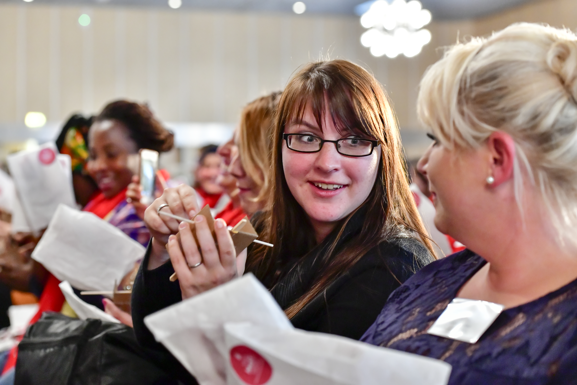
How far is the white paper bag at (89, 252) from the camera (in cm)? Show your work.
Opposite edges: (48, 225), (130, 270)
Actual size ≈ 32.5 cm
Size in the image = √((130 - 48)² + (270 - 225)²) = 94 px
Focal length ≈ 530 px
Depth = focal length · actual size / size in the image = 530 · 32.5 / 94 = 183.2 cm
